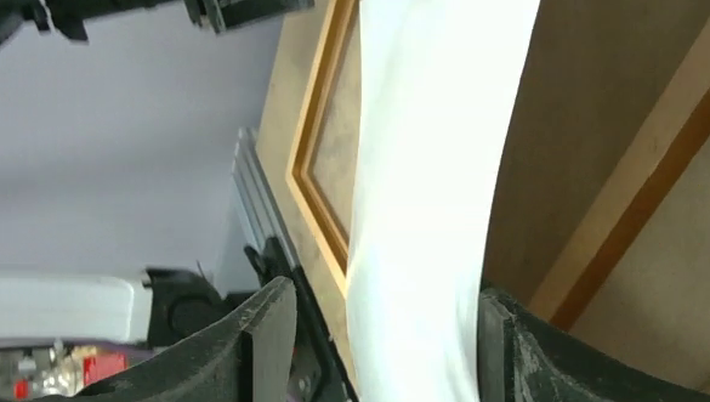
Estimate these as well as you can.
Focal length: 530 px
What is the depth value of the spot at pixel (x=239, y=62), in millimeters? 686 millimeters.
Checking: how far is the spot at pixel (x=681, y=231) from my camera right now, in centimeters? 20.0 centimeters.
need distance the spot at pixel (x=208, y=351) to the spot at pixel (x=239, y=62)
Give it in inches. 25.2 inches.
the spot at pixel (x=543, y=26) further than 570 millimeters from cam No.
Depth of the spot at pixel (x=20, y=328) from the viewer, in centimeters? 43.9 centimeters.
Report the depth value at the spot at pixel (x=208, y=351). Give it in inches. 3.5 inches.
